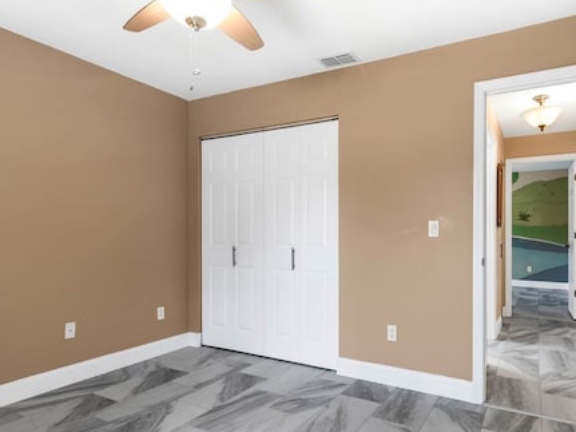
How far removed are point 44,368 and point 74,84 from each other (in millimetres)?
2182

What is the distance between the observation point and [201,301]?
412cm

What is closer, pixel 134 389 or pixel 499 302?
pixel 134 389

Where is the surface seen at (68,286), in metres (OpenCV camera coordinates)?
(-1.69, 0.56, 3.17)

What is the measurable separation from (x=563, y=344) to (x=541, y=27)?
10.5 feet

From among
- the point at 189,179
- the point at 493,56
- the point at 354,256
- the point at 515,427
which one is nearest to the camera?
the point at 515,427

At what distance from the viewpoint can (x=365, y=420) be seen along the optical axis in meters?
2.37

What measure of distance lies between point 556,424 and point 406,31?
8.93 feet

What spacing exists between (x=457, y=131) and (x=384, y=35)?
0.85 metres

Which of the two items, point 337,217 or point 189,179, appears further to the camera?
point 189,179

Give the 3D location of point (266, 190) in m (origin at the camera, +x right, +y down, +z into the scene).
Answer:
(-0.19, -0.24, 3.73)

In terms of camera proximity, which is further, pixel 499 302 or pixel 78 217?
pixel 499 302

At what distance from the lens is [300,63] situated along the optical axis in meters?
3.22

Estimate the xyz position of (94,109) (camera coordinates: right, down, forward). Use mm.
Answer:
(-1586, -878, 3417)

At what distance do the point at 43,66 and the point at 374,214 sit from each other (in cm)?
272

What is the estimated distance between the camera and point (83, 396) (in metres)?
2.88

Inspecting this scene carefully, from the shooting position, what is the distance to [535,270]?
787cm

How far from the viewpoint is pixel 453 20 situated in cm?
248

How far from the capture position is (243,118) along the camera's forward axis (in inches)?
152

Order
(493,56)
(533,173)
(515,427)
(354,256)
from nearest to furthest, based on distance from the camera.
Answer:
(515,427)
(493,56)
(354,256)
(533,173)

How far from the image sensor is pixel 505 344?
3.92 meters

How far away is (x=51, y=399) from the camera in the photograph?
2844 mm

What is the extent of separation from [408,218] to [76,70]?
287 cm
